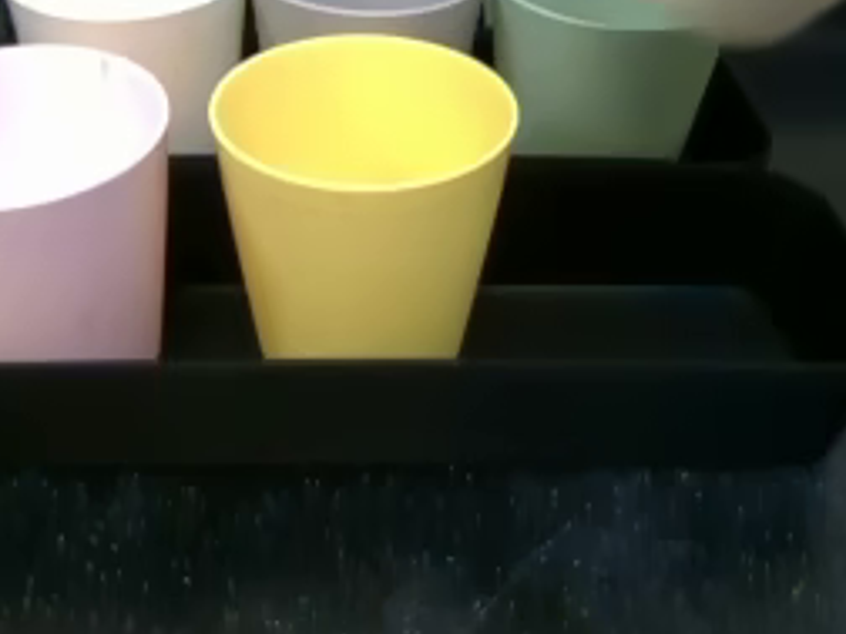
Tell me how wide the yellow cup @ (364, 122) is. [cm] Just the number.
6.7
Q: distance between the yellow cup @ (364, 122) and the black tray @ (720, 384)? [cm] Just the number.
11.9
